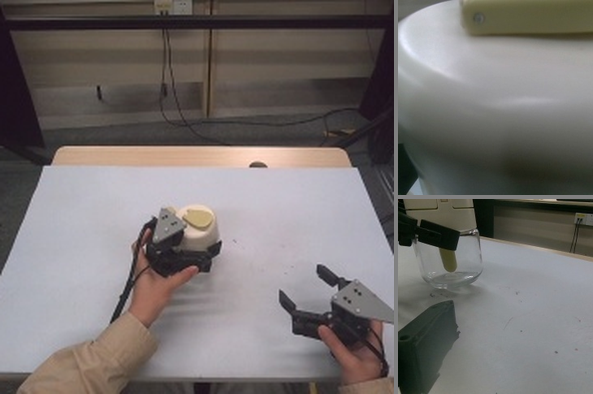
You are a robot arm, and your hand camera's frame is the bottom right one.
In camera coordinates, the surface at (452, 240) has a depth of 199 mm.
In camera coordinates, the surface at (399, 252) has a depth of 471 mm.
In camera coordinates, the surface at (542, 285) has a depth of 299 mm.
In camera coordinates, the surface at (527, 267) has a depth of 367 mm.
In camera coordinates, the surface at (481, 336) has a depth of 202 mm.
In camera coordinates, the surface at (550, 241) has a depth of 1512 mm.
